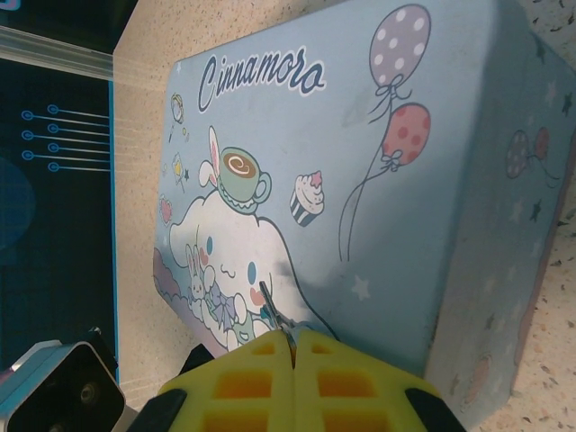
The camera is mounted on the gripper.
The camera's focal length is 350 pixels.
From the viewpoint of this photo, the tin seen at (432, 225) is 0.070 m away.
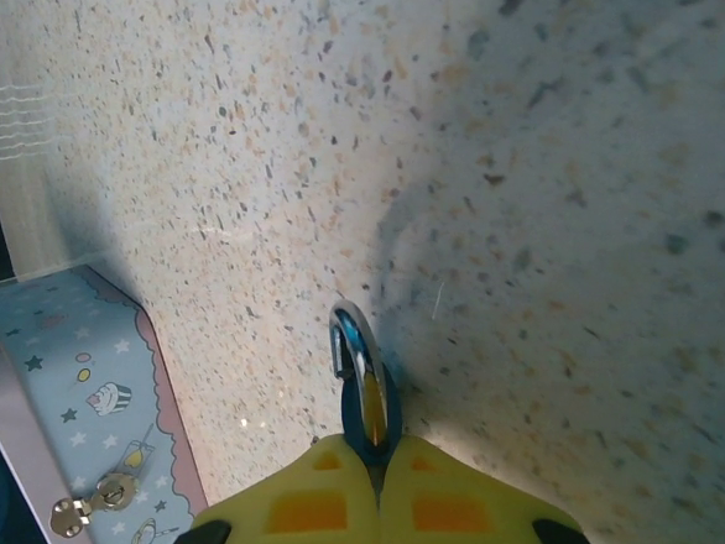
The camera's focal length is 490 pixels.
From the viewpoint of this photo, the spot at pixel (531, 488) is 0.085 m away.
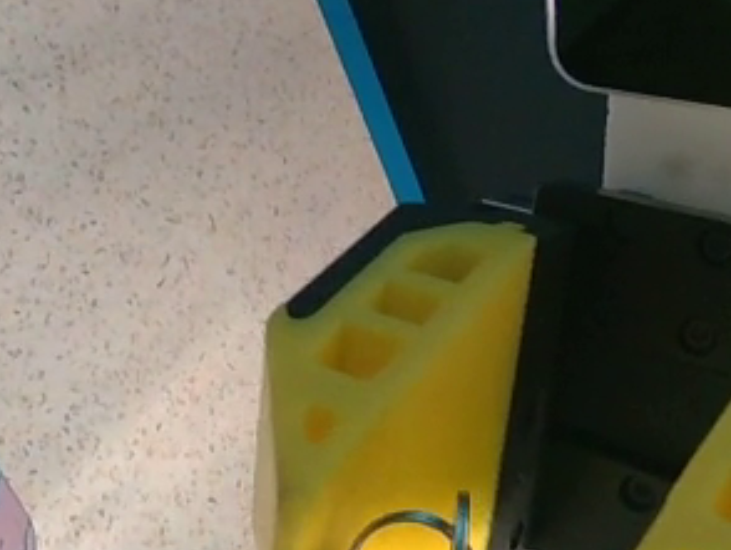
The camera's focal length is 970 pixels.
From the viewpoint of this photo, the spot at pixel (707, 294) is 0.153 m away.
